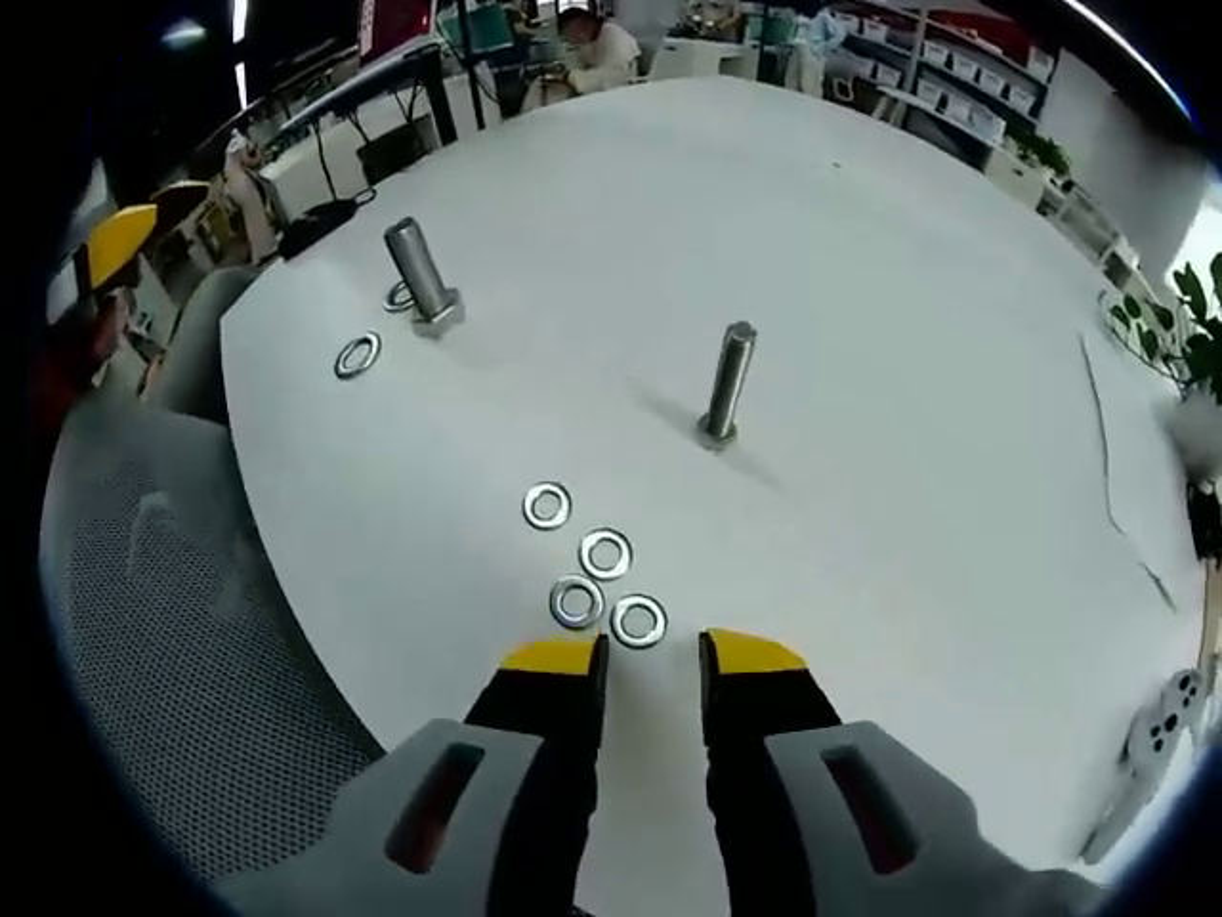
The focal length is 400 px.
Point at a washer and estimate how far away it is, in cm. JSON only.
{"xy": [631, 602], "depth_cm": 13.4}
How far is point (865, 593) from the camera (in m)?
0.130
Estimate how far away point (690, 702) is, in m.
0.117
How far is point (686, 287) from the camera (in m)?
0.208
